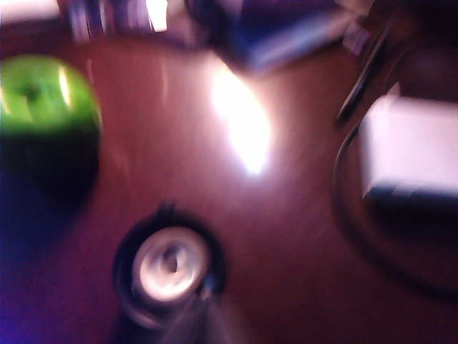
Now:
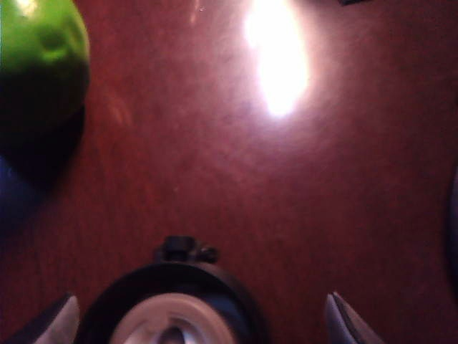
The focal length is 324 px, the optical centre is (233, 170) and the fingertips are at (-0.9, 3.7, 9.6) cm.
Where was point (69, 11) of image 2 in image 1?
[89, 100]
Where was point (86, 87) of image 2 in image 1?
[98, 146]
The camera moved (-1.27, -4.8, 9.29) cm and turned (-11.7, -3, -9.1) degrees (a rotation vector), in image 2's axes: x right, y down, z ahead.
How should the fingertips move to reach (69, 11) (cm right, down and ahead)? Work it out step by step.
In image 1: (89, 100)
Lens distortion: small
Without the rotation = (89, 100) rotated by (11.7, 3, 9.1) degrees = (118, 7)
Shift in x = 118 − 69 = 49 px
Pixels from centre = 118 − 233 = -115 px
Depth = (focal length × move right − pixels from centre × move ahead) ÷ shift = (324 × (-1.27) − (-115) × 9.29) ÷ 49 = (-411.48 − (-1068.35)) ÷ 49 = 656.87 ÷ 49 = 13.4 cm
Right of the camera = (x − centre x) × depth ÷ focal length = (69 − 233) × 13.4 ÷ 324 = -6.8 cm
Down from the camera = (y − centre y) × depth ÷ focal length = (11 − 170) × 13.4 ÷ 324 = -6.6 cm
From the fingertips = (right, down, depth) − fingertips = (-6.8, -6.6, 13.4) − (-0.9, 3.7, 9.6) = (-5.9, -10.3, 3.8) cm
Between the fingers? no
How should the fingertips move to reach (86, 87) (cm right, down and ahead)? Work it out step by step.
In image 1: (98, 146)
Lens distortion: small
Without the rotation = (98, 146) rotated by (11.7, 3, 9.1) degrees = (123, 58)
Shift in x = 123 − 86 = 37 px
Pixels from centre = 123 − 233 = -110 px
Depth = (focal length × move right − pixels from centre × move ahead) ÷ shift = (324 × (-1.27) − (-110) × 9.29) ÷ 37 = (-411.48 − (-1021.9)) ÷ 37 = 610.42 ÷ 37 = 16.5 cm
Right of the camera = (x − centre x) × depth ÷ focal length = (86 − 233) × 16.5 ÷ 324 = -7.5 cm
Down from the camera = (y − centre y) × depth ÷ focal length = (87 − 170) × 16.5 ÷ 324 = -4.2 cm
From the fingertips = (right, down, depth) − fingertips = (-7.5, -4.2, 16.5) − (-0.9, 3.7, 9.6) = (-6.6, -7.9, 6.9) cm
Between the fingers? no
